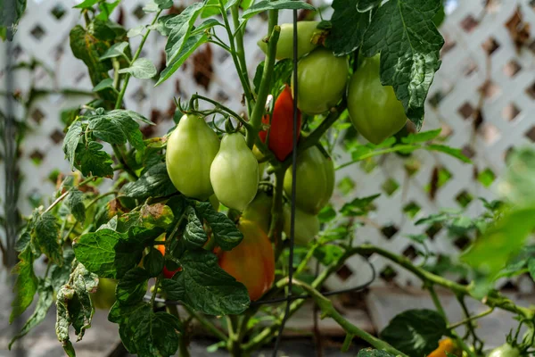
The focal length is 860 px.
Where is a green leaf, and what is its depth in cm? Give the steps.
Location: (206, 286)
Endpoints: (177, 272), (247, 306)
Span in pixels = sqrt((247 - 177)^2 + (306 - 272)^2) = 78 px
Real span ≈ 6.3 cm
Depth = focal length * real span / span in pixels = 860 * 6.3 / 78 = 69.5 cm
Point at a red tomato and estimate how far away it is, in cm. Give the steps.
Location: (251, 260)
Endpoints: (245, 220), (256, 299)
Span in pixels = sqrt((256 - 245)^2 + (299 - 220)^2) = 80 px
Real span ≈ 7.4 cm
Depth = focal length * real span / span in pixels = 860 * 7.4 / 80 = 79.5 cm
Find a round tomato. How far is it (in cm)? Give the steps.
Location: (374, 103)
Endpoints: (362, 62), (383, 139)
Span in pixels = sqrt((383 - 362)^2 + (139 - 62)^2) = 80 px
Real span ≈ 7.0 cm
Depth = focal length * real span / span in pixels = 860 * 7.0 / 80 = 75.2 cm
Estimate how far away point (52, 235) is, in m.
0.768
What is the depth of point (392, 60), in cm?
67.9
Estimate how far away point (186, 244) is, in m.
0.704
